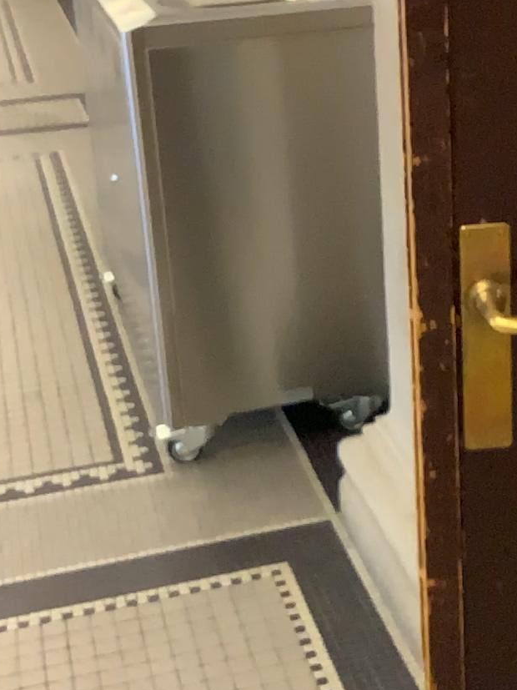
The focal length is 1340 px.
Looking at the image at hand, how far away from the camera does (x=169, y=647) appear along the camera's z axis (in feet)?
8.20

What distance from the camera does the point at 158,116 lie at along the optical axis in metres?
2.75

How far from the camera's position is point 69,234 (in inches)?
180

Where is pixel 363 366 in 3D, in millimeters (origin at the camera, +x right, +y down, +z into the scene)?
(229, 46, 2915)

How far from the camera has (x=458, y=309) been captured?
4.15ft

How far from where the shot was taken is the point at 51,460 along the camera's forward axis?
317 centimetres

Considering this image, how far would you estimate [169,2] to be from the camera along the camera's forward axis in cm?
282

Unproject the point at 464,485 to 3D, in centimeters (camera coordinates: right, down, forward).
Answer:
(21, 14, 135)

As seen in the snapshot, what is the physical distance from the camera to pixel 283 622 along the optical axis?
2534 millimetres

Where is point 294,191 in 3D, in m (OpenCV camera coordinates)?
(0.08, -0.33, 2.90)

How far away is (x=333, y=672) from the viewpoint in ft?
7.83

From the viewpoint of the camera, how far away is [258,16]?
8.93ft
